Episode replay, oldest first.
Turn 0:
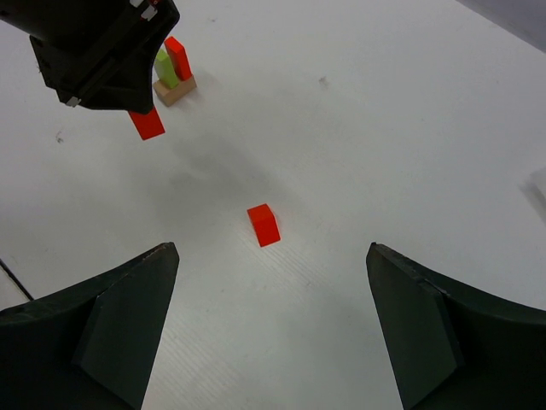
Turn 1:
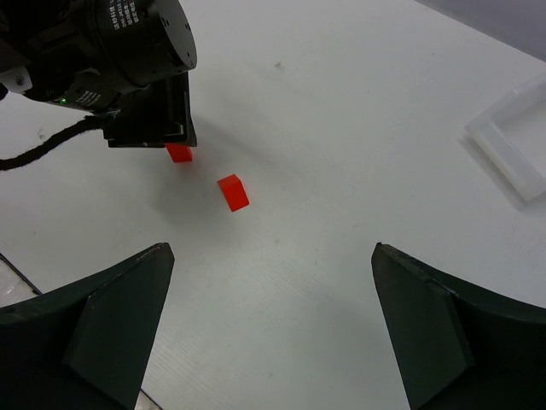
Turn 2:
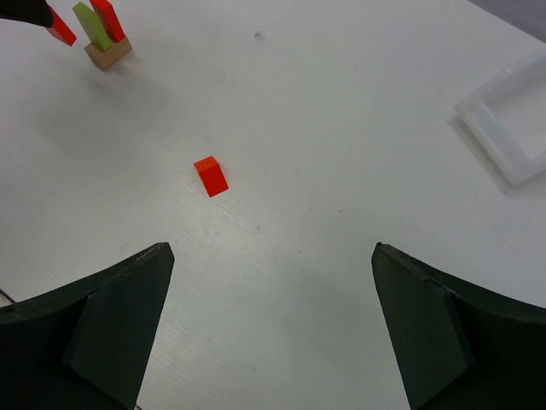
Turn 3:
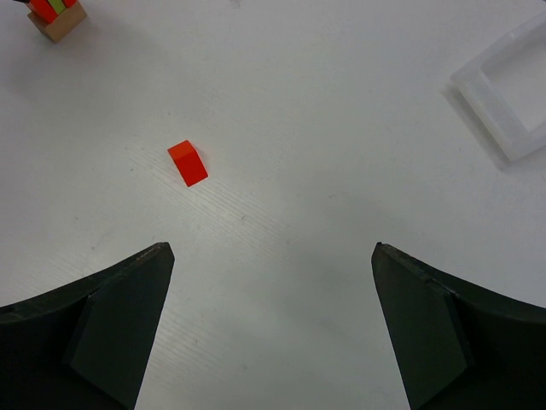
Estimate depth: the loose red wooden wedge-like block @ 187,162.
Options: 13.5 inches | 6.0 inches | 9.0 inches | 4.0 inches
13.5 inches
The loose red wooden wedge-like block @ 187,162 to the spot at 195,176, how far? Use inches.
0.7 inches
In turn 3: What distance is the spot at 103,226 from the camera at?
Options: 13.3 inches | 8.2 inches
13.3 inches
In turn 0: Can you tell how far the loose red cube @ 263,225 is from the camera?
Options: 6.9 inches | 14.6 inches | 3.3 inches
14.6 inches
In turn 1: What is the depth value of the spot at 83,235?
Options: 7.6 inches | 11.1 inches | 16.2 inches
16.2 inches
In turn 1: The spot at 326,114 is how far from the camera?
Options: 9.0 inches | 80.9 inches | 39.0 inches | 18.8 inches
18.8 inches
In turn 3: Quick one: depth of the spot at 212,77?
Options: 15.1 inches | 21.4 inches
15.1 inches
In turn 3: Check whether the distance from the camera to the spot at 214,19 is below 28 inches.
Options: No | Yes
Yes
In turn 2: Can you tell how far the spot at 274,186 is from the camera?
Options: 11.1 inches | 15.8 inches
15.8 inches
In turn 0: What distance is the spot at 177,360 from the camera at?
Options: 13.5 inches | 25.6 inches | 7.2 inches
13.5 inches
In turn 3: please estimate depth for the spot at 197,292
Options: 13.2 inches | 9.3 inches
13.2 inches
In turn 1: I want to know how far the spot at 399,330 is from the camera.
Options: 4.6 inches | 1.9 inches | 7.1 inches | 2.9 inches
4.6 inches
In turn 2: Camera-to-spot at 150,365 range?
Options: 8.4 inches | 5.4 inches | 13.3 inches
13.3 inches
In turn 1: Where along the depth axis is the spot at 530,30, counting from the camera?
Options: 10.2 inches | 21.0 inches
21.0 inches
